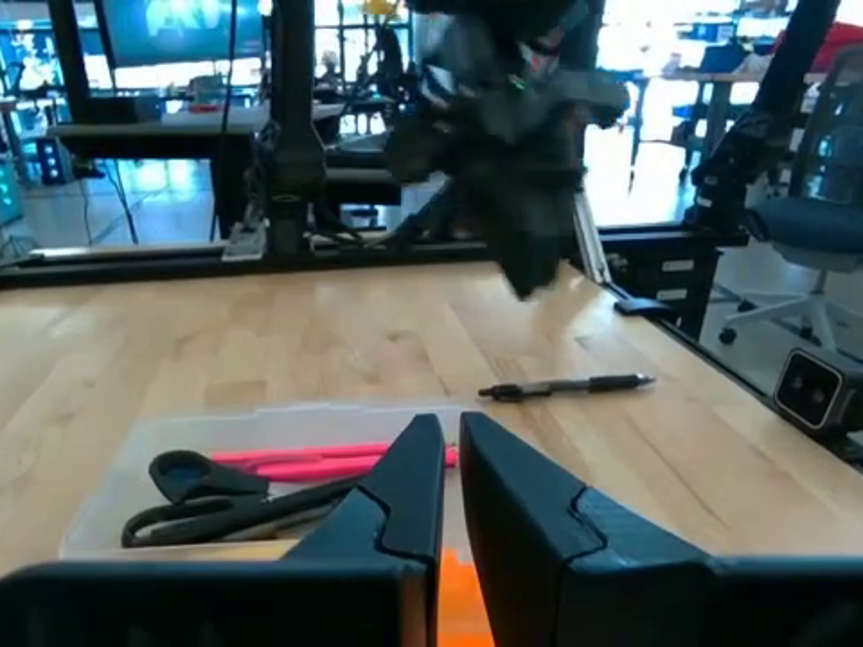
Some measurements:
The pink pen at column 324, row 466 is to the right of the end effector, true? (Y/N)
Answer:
N
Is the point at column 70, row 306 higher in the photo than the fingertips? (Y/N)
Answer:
Y
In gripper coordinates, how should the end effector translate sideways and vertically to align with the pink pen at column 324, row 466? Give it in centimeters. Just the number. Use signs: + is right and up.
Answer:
[-5.0, -13.6]
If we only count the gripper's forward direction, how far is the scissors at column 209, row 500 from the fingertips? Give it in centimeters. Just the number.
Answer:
17.0
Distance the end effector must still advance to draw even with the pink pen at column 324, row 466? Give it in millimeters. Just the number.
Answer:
197
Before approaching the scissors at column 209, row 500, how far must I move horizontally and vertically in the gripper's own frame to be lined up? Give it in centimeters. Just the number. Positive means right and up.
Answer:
[-11.0, -14.1]
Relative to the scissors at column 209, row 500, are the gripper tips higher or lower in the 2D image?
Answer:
higher
